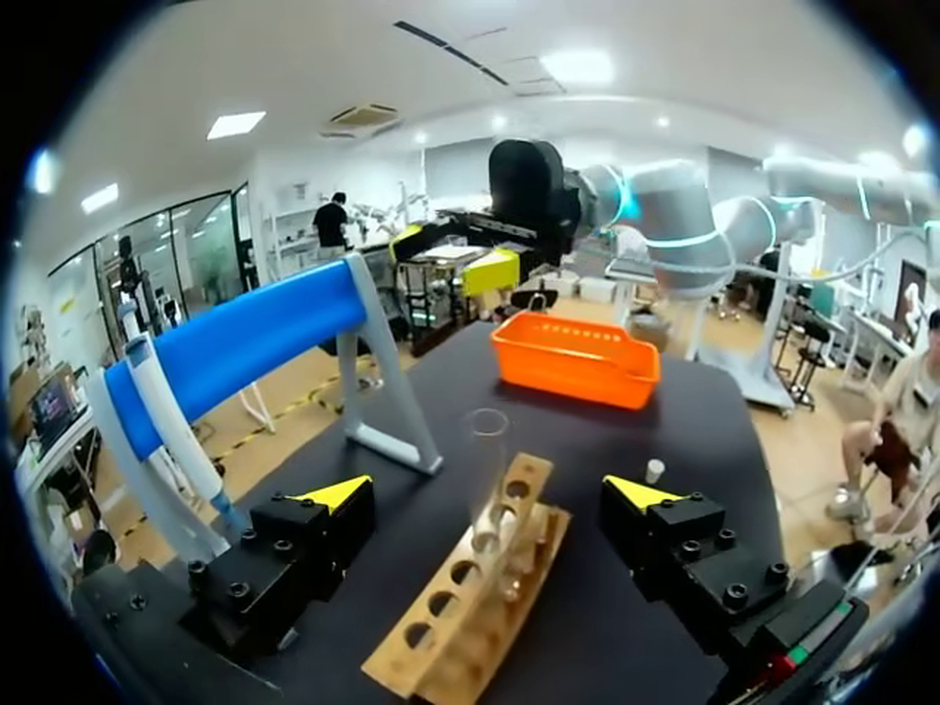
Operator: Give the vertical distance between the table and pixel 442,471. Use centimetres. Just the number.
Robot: 0.0
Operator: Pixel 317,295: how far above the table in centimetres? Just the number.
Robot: 24.4
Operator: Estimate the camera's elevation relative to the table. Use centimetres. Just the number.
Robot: 30.4
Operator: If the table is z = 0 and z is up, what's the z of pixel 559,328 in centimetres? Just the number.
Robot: 7.0
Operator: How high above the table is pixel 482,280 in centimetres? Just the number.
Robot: 25.7
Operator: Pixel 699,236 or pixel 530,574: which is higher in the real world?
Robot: pixel 699,236
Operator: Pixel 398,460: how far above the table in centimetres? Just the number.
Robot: 0.0
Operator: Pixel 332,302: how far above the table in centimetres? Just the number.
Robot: 23.3
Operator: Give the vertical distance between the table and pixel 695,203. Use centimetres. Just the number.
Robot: 33.5
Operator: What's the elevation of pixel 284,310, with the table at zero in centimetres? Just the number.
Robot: 24.4
